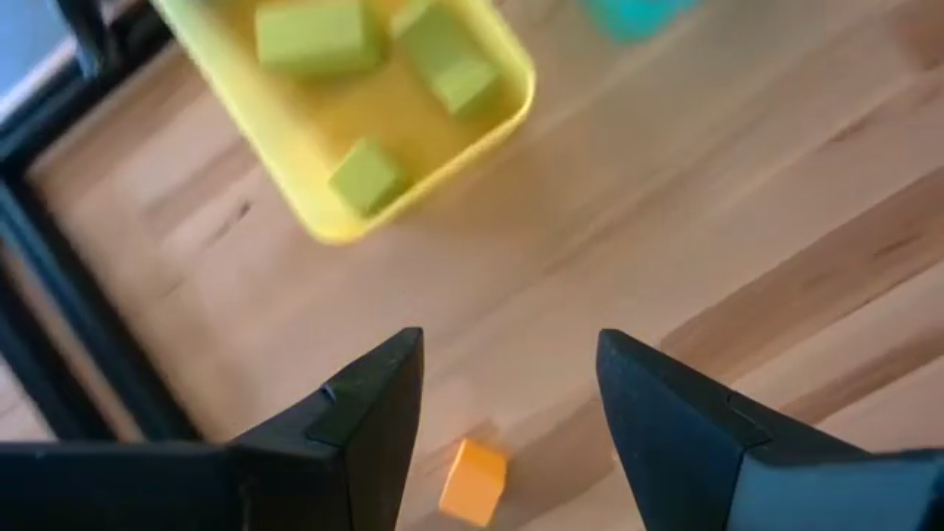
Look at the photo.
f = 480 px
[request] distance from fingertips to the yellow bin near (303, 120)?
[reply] About 23.8 centimeters.
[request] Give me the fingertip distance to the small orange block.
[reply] The small orange block is 18.5 centimeters away.
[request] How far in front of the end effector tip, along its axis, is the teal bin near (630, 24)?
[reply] 16.3 centimeters in the pointing direction.
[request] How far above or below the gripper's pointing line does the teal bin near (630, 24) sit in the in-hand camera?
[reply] Roughly 8.9 centimeters up.
